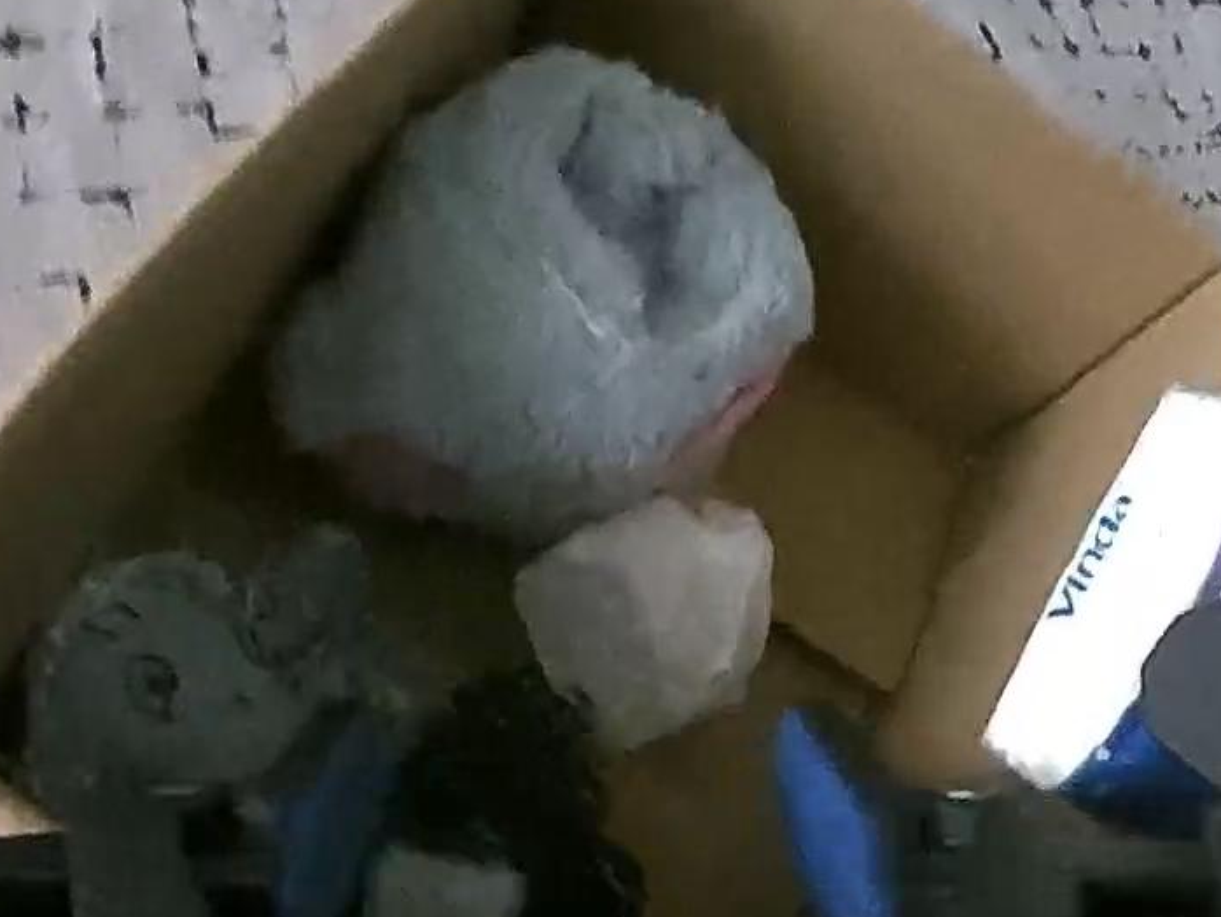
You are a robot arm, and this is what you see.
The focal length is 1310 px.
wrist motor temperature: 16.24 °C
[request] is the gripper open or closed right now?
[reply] it's open, with a clear gap between the two blue fingertips.
[request] the fluffy blue plush @ 544,284, width
[reply] roughly 7.1 cm
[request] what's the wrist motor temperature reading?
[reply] 16.24 °C
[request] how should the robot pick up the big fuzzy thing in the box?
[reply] close the fingers around it gently, since it looks soft and will squash easily.
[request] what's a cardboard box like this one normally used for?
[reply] storing or shipping things
[request] Quick one: depth of the fluffy blue plush @ 544,284?
[reply] roughly 19.8 cm
